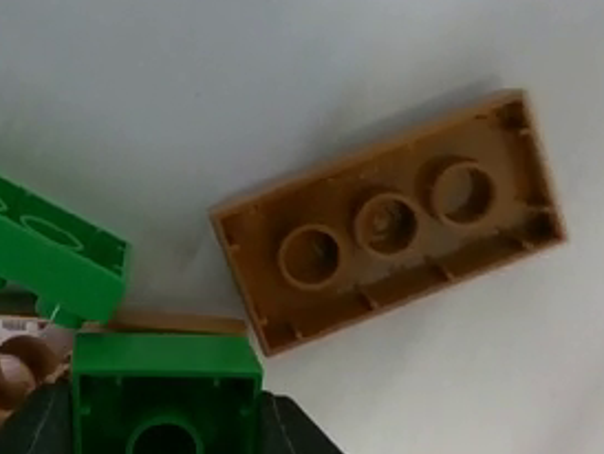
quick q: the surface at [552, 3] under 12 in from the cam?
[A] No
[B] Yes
[B] Yes
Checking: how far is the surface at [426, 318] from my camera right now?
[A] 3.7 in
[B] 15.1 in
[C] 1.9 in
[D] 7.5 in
[D] 7.5 in
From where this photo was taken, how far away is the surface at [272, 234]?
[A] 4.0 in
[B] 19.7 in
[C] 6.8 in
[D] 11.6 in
[C] 6.8 in
